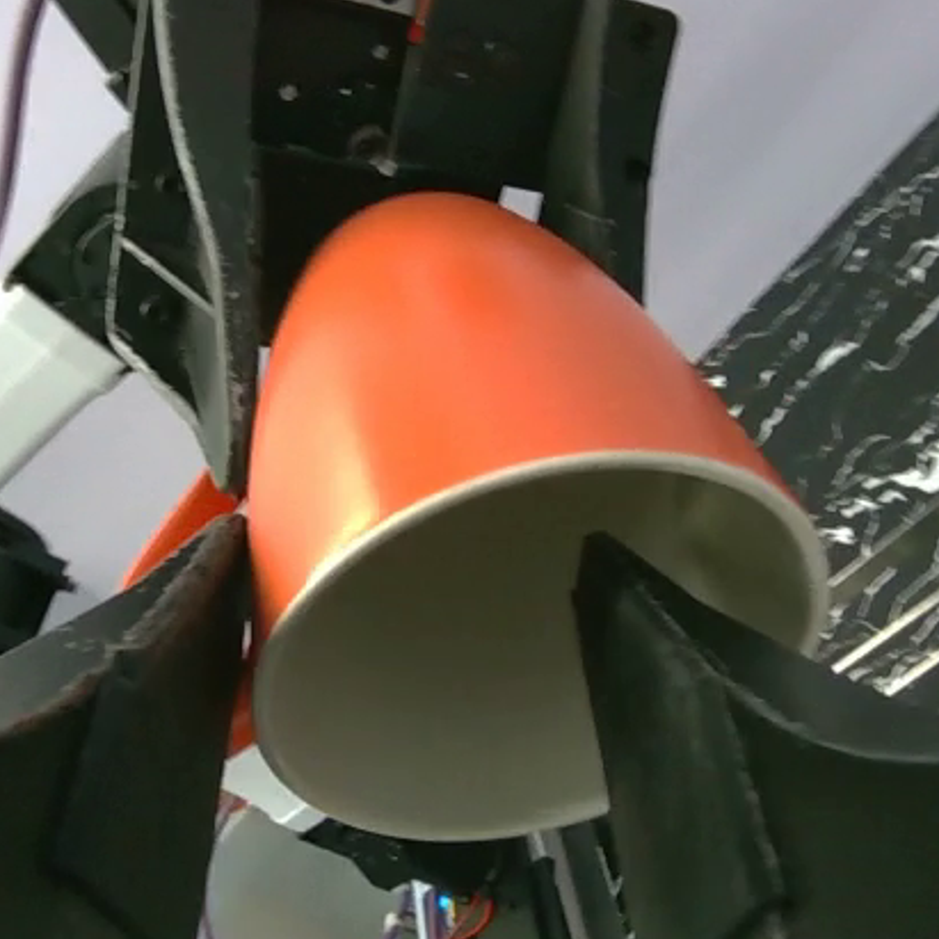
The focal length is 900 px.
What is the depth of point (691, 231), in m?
0.723
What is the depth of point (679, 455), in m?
0.103
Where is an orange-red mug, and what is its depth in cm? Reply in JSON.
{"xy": [474, 407], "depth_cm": 11.1}
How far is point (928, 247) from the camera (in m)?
0.567
